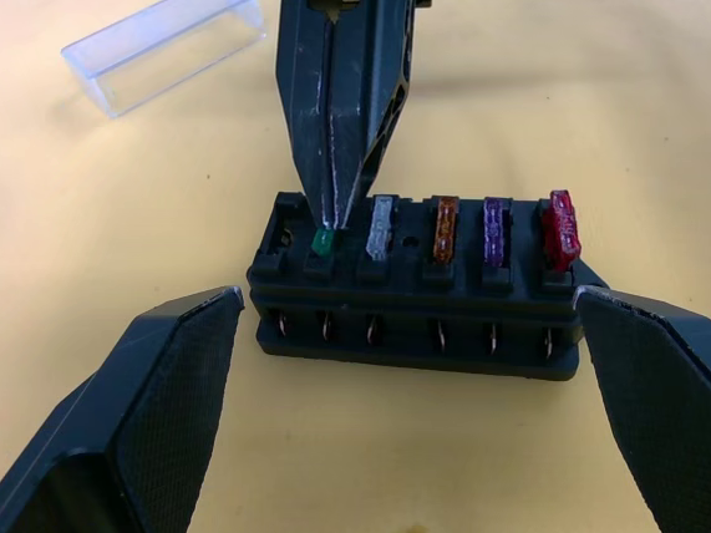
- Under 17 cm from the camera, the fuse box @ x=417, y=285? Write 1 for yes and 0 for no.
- 1
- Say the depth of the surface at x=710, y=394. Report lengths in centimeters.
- about 6.1 cm
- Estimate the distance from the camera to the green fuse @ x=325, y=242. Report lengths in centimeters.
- about 13.4 cm
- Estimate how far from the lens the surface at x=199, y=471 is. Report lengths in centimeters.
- about 8.0 cm
